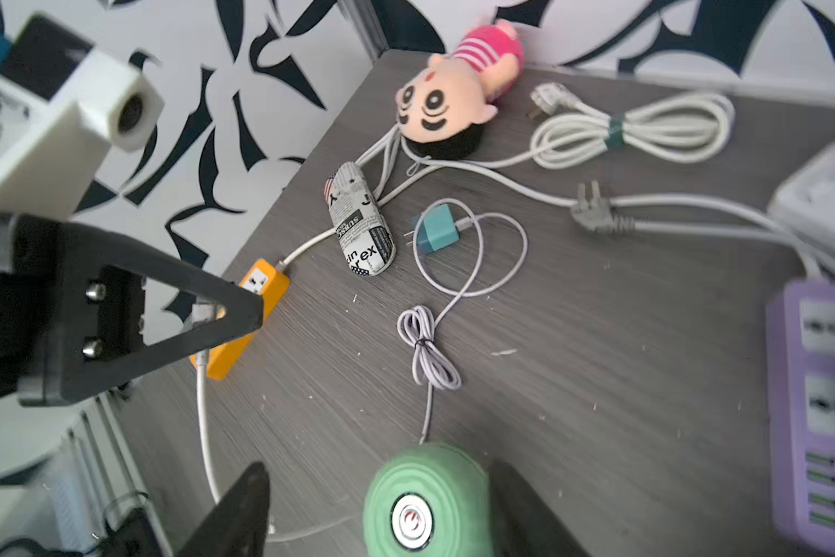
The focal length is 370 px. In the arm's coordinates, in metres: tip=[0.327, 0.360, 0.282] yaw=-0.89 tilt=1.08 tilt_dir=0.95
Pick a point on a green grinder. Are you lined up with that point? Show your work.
Green grinder: pixel (423, 510)
Spot straight below the gripper: (528, 503)
Offset right in the picture ≈ -0.049 m
Offset up in the picture ≈ -0.007 m
Picture right, in the arm's axes = (cos(yaw), sin(yaw)) = (cos(-0.89), sin(-0.89)) = (0.629, -0.777)
Picture up, in the arm's axes = (-sin(yaw), cos(yaw)) = (0.777, 0.629)
Move = offset right · picture right + offset up · picture up = -0.049 · (0.629, -0.777) + (-0.007) · (0.777, 0.629) = (-0.036, 0.034) m
New position = tip + move = (0.327, 0.360) + (-0.036, 0.034) = (0.291, 0.394) m
Distance to move = √((-0.036)² + 0.034²) = 0.050 m
Lined up (within 0.02 m)? 0.050 ≥ 0.02, so no
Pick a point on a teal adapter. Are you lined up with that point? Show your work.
Teal adapter: pixel (433, 229)
Spot straight below the gripper: (528, 503)
Offset right in the picture ≈ -0.053 m
Offset up in the picture ≈ 0.246 m
Picture right, in the arm's axes = (cos(yaw), sin(yaw)) = (cos(-0.89), sin(-0.89)) = (0.629, -0.777)
Picture up, in the arm's axes = (-sin(yaw), cos(yaw)) = (0.777, 0.629)
Move = offset right · picture right + offset up · picture up = -0.053 · (0.629, -0.777) + 0.246 · (0.777, 0.629) = (0.158, 0.196) m
New position = tip + move = (0.327, 0.360) + (0.158, 0.196) = (0.485, 0.556) m
Distance to move = √(0.158² + 0.196²) = 0.252 m
Lined up (within 0.02 m)? 0.252 ≥ 0.02, so no
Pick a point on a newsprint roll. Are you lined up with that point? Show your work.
Newsprint roll: pixel (360, 220)
Spot straight below the gripper: (528, 503)
Offset right in the picture ≈ -0.140 m
Offset up in the picture ≈ 0.274 m
Picture right, in the arm's axes = (cos(yaw), sin(yaw)) = (cos(-0.89), sin(-0.89)) = (0.629, -0.777)
Picture up, in the arm's axes = (-sin(yaw), cos(yaw)) = (0.777, 0.629)
Move = offset right · picture right + offset up · picture up = -0.140 · (0.629, -0.777) + 0.274 · (0.777, 0.629) = (0.125, 0.281) m
New position = tip + move = (0.327, 0.360) + (0.125, 0.281) = (0.452, 0.641) m
Distance to move = √(0.125² + 0.281²) = 0.308 m
Lined up (within 0.02 m)? 0.308 ≥ 0.02, so no
